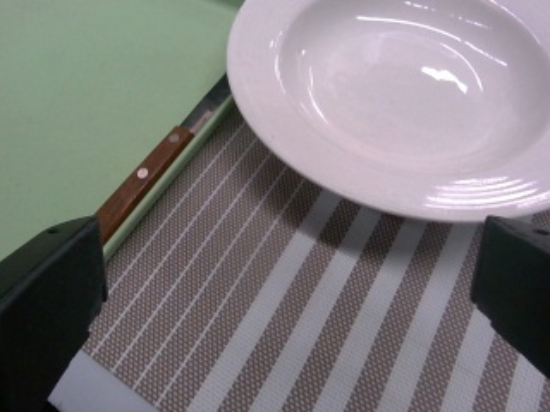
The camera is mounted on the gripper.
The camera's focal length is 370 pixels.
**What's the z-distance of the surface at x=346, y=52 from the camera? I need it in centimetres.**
24.8cm.

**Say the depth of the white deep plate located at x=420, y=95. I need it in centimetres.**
23.5cm.

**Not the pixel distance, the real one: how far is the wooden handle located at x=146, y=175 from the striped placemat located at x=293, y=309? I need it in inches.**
4.1in.

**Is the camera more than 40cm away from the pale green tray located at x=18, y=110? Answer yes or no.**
No.

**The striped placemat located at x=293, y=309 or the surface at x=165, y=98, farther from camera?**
The surface at x=165, y=98.

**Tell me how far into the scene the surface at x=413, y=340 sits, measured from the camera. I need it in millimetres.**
175mm.

